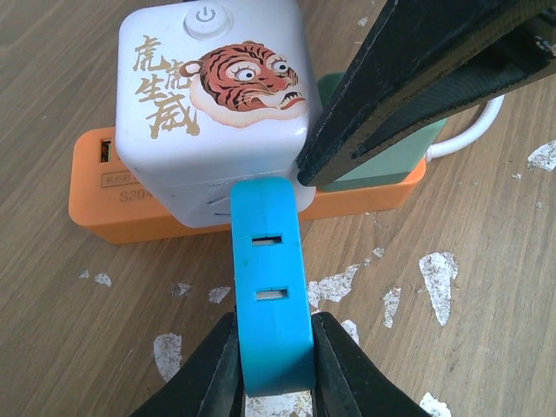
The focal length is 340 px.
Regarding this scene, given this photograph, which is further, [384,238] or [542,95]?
[542,95]

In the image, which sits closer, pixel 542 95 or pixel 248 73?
pixel 248 73

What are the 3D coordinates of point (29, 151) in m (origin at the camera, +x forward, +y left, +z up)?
(0.194, 0.143, 0.035)

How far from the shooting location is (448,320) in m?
0.155

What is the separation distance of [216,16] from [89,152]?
0.313ft

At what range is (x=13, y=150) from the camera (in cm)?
19.5

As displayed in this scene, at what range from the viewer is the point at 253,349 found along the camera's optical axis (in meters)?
0.077

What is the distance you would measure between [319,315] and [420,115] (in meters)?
0.060

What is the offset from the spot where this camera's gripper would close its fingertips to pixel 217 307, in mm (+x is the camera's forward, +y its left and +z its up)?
(65, 29, -11)

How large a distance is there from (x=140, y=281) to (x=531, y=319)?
0.602 ft

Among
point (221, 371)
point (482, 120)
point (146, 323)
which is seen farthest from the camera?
point (482, 120)

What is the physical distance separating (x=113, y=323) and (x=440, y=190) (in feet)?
0.575

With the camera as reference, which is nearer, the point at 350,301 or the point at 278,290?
the point at 278,290

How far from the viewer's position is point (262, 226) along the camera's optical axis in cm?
8.6

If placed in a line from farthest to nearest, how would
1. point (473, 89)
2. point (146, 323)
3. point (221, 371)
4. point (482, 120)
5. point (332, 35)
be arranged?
point (332, 35), point (482, 120), point (146, 323), point (473, 89), point (221, 371)

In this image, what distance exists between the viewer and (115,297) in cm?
16.3

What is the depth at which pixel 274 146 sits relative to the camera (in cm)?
8.7

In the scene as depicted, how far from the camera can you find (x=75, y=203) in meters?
0.148

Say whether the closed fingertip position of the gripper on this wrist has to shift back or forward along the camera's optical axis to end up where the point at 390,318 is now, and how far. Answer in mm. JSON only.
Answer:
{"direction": "forward", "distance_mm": 61}

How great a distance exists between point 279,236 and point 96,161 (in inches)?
4.39

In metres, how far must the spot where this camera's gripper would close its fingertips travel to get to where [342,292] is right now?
0.072

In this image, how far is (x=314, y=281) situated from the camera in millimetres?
163

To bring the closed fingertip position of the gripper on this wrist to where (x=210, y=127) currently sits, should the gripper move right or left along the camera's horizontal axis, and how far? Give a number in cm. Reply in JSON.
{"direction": "left", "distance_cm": 1.8}

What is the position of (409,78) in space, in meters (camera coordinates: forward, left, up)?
(0.062, -0.024, 0.024)

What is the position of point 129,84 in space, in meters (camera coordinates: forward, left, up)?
(0.093, 0.040, 0.035)

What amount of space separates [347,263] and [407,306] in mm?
33

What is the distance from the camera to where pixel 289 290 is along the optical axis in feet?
0.265
